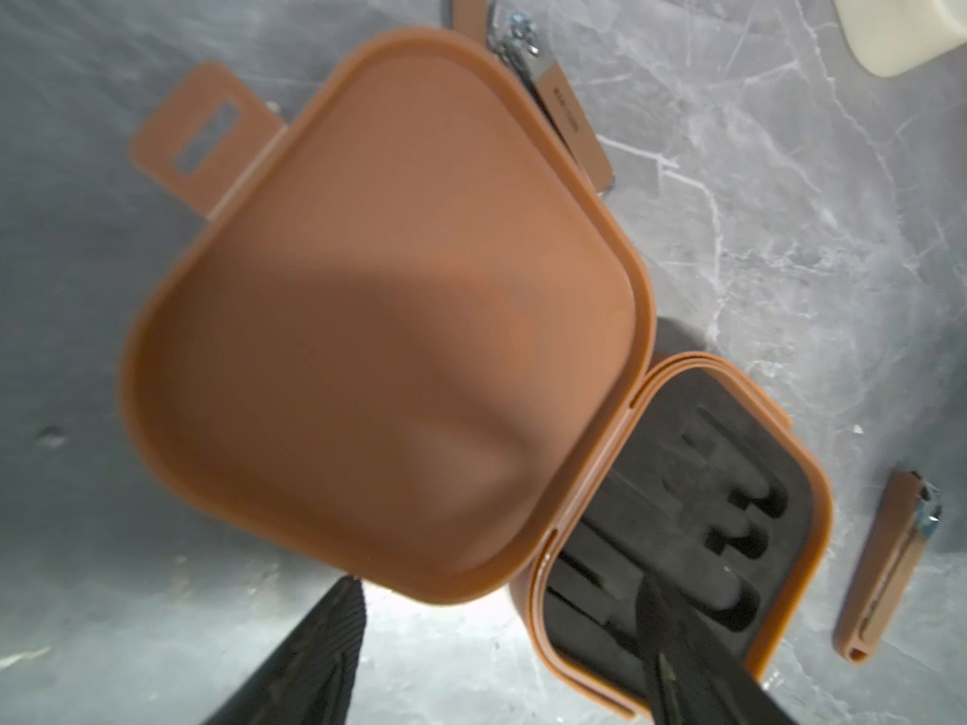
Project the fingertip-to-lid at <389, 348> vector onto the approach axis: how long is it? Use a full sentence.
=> Along the tool axis, the lid at <389, 348> sits beyond the tool tip by 4.1 cm.
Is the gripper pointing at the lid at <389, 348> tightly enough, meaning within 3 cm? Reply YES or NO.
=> NO
